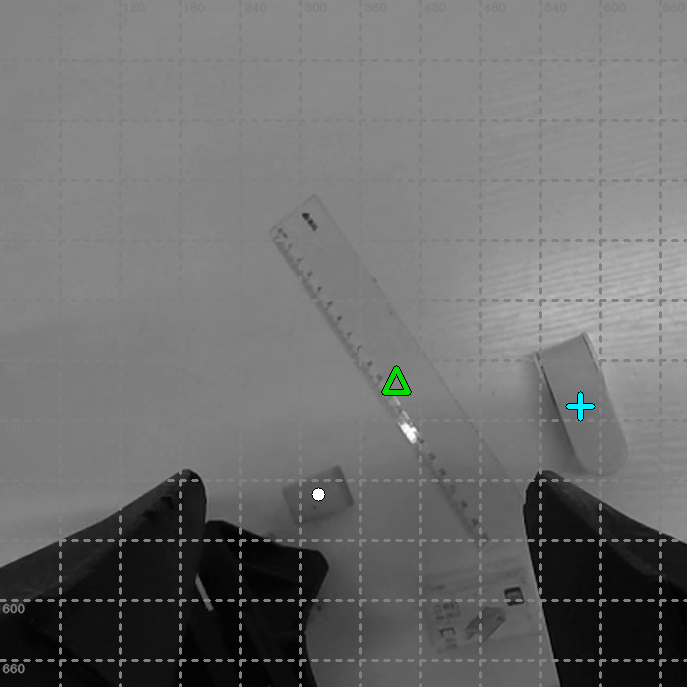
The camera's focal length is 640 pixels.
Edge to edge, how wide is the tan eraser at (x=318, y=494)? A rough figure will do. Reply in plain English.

It measures about 2 centimeters.

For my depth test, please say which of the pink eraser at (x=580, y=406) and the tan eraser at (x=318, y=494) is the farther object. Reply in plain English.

The farther one is the tan eraser.

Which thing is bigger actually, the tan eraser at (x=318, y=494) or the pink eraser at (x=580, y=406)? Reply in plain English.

The pink eraser is the bigger object.

